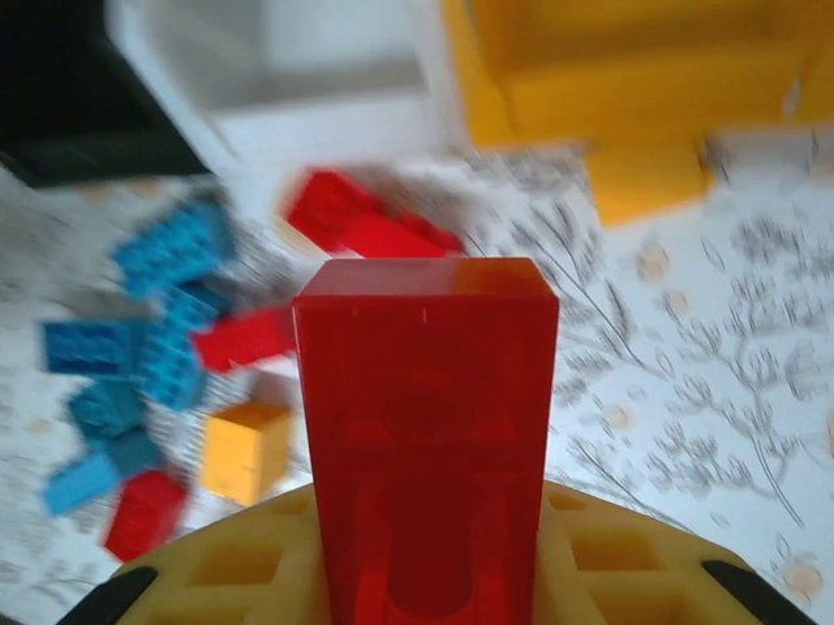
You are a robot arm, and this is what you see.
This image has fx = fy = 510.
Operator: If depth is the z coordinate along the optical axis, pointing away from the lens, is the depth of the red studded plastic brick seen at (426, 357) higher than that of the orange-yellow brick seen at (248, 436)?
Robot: no
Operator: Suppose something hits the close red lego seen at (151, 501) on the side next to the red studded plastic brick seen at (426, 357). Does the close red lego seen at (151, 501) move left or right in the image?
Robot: left
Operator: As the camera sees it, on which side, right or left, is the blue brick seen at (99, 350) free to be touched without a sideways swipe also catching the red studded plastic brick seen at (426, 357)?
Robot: left
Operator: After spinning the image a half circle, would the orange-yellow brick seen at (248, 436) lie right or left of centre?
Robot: right
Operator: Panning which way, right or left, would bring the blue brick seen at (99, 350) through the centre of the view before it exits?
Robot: left
